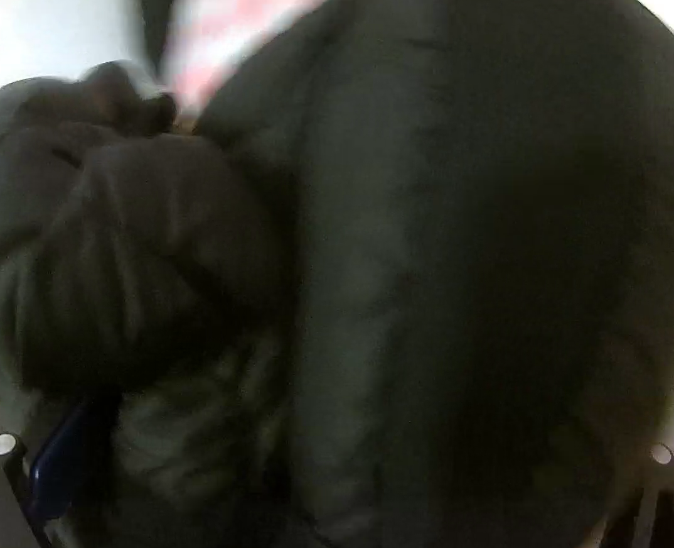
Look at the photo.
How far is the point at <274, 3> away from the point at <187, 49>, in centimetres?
26.0
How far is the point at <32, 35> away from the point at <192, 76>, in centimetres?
54.1
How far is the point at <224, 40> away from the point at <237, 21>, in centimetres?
3.8
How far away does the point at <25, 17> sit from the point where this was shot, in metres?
0.563
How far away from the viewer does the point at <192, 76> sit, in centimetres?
55.8
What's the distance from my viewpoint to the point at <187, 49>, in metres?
0.591
